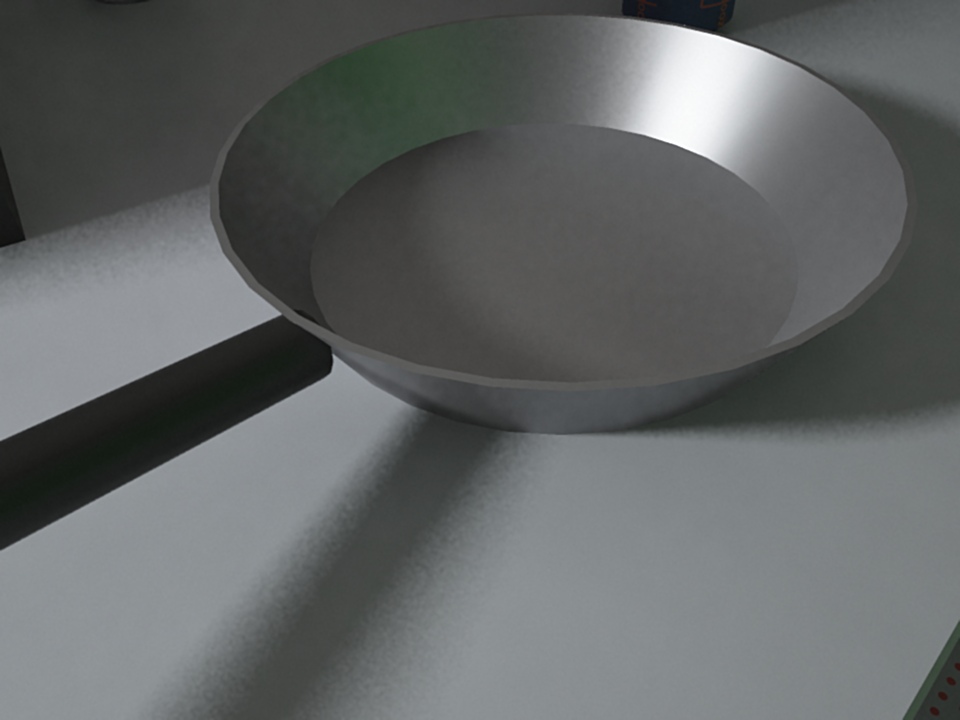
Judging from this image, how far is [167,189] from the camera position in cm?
36.4

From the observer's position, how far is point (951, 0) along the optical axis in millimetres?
485

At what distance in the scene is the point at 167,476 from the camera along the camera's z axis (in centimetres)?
24.8

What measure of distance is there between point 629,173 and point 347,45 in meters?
0.20

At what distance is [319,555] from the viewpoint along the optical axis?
22.6 centimetres

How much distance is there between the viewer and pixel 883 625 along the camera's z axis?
207 millimetres

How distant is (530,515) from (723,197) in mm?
175

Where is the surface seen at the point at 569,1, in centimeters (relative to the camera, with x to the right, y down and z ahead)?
(5.5, -21.9, 50.2)

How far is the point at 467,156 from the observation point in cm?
36.8

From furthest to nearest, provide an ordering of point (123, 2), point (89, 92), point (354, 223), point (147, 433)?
point (123, 2) → point (89, 92) → point (354, 223) → point (147, 433)

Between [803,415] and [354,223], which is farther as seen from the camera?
[354,223]

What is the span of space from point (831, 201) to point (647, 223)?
0.07 metres

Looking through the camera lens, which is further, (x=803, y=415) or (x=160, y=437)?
(x=803, y=415)

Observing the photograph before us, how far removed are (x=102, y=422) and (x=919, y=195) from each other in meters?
0.32

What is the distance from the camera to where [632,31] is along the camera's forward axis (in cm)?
37.0

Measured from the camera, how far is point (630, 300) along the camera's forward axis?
0.962 feet

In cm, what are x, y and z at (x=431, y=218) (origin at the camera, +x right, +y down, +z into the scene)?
(-2.0, -5.8, 33.4)

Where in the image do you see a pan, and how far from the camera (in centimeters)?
(513, 239), 32.2 centimeters
